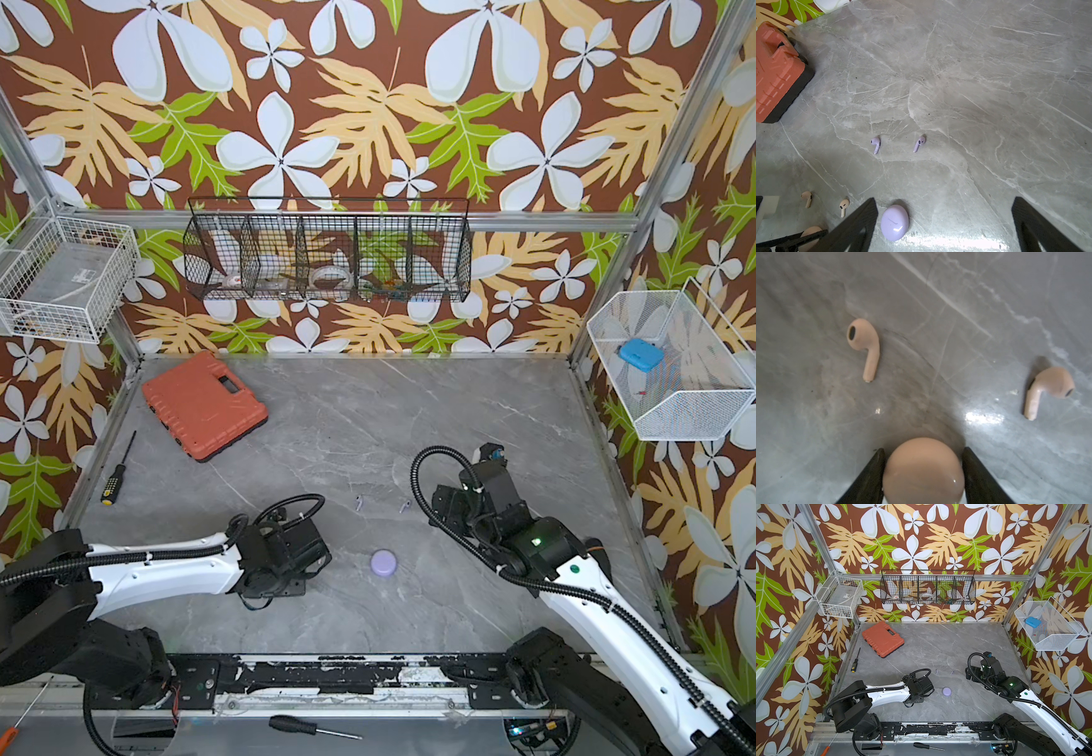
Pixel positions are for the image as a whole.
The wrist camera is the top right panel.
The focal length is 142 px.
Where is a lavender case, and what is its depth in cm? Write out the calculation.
Position in the image: (894, 222)
Endpoints: (880, 223), (909, 223)
Span in the image = 909 - 880 = 29 px
Real span ≈ 5.0 cm
Depth = focal length * real span / span in the image = 142 * 5.0 / 29 = 24.5 cm
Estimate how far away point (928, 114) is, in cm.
28.1
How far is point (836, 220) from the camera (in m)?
0.286
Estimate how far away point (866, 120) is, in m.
0.320
